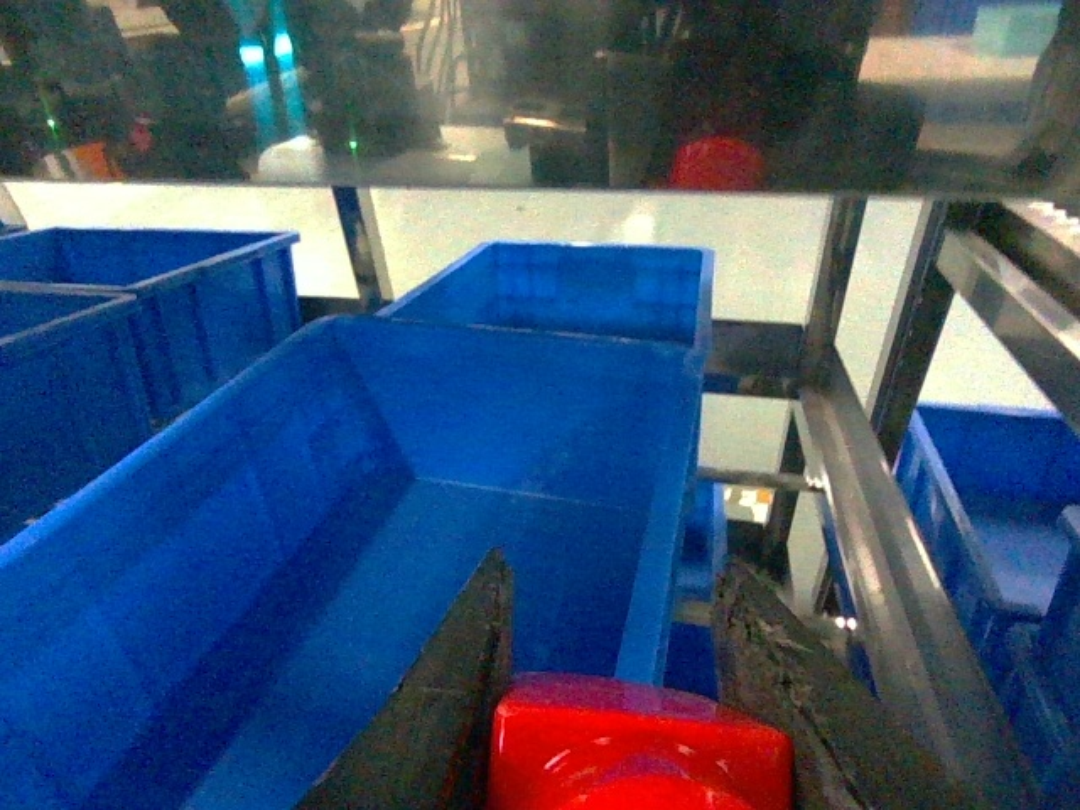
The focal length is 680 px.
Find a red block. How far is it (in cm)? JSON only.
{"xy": [640, 743], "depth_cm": 7.1}
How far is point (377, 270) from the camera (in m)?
1.029
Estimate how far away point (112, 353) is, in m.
0.720
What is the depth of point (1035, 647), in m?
0.670
